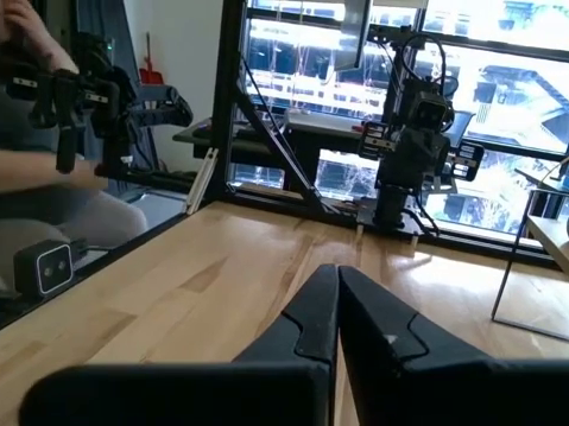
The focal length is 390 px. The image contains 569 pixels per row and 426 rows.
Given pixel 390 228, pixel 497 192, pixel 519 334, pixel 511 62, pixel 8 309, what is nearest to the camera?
pixel 8 309

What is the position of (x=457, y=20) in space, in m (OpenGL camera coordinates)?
(1.472, 1.633, -3.164)

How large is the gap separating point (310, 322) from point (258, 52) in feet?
12.32

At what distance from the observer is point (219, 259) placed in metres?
0.56

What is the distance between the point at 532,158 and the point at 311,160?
10.290ft

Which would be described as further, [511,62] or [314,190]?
[511,62]

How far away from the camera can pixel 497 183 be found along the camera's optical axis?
3.48 metres

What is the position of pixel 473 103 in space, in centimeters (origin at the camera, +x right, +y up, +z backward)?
(169.8, 98.2, -335.3)

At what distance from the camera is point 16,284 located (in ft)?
1.29

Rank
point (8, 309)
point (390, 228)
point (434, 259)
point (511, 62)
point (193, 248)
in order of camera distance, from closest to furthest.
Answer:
point (8, 309)
point (193, 248)
point (434, 259)
point (390, 228)
point (511, 62)

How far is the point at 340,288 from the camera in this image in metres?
0.09

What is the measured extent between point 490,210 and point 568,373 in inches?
158.21

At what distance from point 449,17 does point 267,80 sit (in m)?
1.66

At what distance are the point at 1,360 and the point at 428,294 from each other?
0.49m

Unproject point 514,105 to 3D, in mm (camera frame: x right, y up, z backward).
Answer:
(2051, 963, -3294)

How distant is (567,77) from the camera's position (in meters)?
3.16

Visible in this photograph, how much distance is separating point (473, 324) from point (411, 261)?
0.18 meters

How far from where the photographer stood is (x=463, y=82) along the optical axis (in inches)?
130.03

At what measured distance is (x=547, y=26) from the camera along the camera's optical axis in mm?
3060

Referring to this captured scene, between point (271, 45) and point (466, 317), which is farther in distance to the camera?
point (271, 45)

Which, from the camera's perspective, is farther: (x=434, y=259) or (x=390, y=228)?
(x=390, y=228)

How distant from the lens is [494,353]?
1.390 feet

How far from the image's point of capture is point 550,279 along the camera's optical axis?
65.0 cm
